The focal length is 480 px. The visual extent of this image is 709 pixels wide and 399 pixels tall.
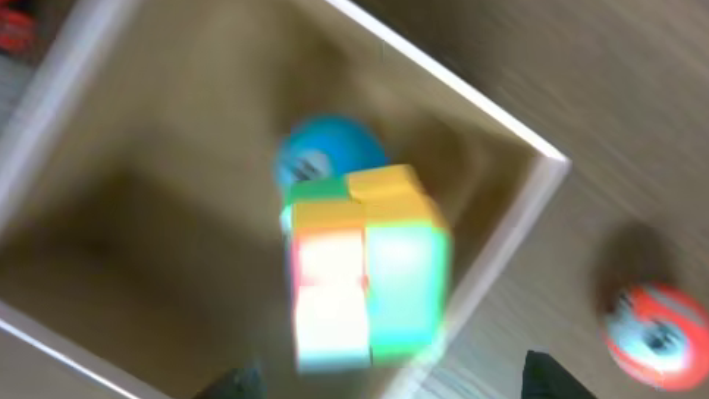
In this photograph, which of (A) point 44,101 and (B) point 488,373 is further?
(B) point 488,373

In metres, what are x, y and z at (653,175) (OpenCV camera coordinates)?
(0.197, -0.016, 0.302)

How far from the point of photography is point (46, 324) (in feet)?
0.672

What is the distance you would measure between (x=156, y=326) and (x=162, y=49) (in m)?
0.145

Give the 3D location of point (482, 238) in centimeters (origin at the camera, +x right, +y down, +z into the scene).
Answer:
(6.0, 1.8, 21.8)

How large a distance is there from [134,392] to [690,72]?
365 millimetres

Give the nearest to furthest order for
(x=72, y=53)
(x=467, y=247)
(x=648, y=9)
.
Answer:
1. (x=72, y=53)
2. (x=467, y=247)
3. (x=648, y=9)

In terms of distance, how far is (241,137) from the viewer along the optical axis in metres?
0.293

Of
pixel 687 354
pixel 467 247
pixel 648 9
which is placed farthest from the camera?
pixel 648 9

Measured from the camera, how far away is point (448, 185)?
11.44 inches

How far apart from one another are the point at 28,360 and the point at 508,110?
1.108 ft

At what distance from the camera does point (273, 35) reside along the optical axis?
285mm

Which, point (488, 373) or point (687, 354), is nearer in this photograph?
point (687, 354)

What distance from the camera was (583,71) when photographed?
0.970ft

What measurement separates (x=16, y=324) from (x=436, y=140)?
0.741ft

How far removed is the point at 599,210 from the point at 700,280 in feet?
0.291

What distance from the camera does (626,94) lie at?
0.298 metres

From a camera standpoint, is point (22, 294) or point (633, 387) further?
point (633, 387)

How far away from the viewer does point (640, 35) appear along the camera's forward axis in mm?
295

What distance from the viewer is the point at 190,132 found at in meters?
0.292

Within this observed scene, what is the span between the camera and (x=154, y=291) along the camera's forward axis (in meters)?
0.291

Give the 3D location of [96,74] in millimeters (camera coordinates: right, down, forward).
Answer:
(-108, -52, 205)

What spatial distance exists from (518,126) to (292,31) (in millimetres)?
150
